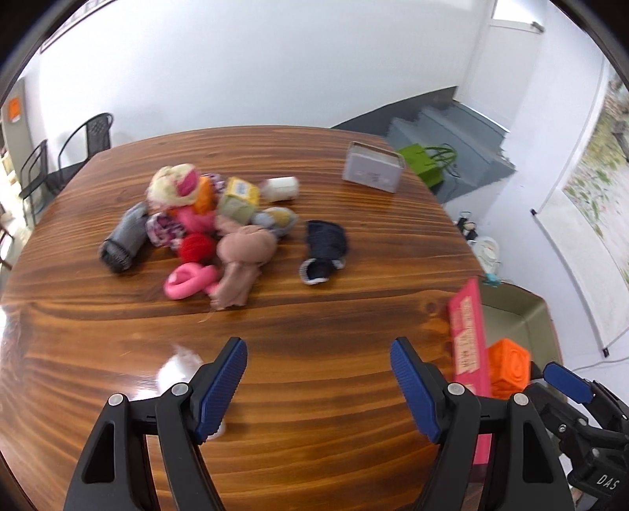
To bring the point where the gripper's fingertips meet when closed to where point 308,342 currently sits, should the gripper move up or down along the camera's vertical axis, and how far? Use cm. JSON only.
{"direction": "down", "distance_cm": 3.3}

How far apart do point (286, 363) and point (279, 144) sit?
0.511 metres

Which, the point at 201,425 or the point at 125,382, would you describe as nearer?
the point at 201,425

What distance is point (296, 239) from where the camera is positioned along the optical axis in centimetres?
32.7

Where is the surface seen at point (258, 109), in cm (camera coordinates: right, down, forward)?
(-45.5, -125.5, 146.8)

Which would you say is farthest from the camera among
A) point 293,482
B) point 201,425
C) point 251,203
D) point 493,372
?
point 251,203

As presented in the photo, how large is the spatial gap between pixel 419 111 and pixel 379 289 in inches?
76.89

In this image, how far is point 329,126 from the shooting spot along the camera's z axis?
1.632 m

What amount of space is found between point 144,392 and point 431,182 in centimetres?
129.4

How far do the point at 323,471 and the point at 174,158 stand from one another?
24.64 inches

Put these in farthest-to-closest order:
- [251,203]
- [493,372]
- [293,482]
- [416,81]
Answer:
[416,81], [251,203], [493,372], [293,482]

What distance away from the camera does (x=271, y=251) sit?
0.266 meters

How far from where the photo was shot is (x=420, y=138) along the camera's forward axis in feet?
4.484

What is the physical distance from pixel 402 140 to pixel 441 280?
1.568 m

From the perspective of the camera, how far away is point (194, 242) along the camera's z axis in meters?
0.252

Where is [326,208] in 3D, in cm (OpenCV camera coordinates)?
(1.4, -11.1, 38.2)

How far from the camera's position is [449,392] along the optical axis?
0.231 feet

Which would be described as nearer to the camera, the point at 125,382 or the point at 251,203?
the point at 125,382

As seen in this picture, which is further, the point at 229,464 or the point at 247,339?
the point at 247,339

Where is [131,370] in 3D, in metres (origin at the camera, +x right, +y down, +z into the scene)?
(-0.197, 0.098, 0.183)

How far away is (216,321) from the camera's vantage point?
238mm

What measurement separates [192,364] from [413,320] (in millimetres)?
247

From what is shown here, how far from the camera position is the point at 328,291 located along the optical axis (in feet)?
0.925

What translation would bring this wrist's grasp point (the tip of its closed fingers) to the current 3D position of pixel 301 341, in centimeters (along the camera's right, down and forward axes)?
(-1.7, 3.1, 10.9)

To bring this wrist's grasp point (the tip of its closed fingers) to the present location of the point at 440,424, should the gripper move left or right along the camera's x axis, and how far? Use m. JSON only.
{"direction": "right", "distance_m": 0.039}

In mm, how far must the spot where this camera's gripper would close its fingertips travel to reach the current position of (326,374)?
109

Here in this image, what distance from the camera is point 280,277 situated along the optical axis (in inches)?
11.22
